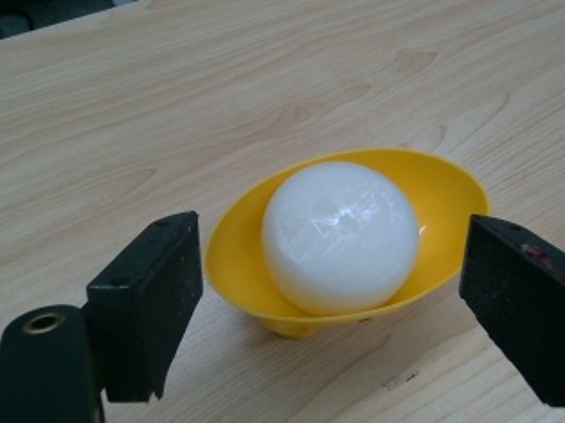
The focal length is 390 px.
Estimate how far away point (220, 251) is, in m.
0.164
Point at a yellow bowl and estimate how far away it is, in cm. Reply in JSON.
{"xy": [445, 193], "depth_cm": 18.8}
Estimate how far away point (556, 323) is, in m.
0.070
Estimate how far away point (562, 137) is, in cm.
26.7
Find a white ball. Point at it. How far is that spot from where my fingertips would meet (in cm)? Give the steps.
Where the fingertips would meet: pixel (326, 242), depth ~ 11.4 cm
White ball: pixel (339, 229), depth ~ 15.2 cm
Forward = object depth - fingertip depth = 15.2 - 11.4 = 3.8 cm
Right of the fingertips ~ 0.8 cm
Down from the fingertips ~ -0.2 cm
Straight-line distance = sqrt(forward**2 + right**2 + down**2) = sqrt(3.8**2 + 0.8**2 + (-0.2)**2) = 3.9 cm
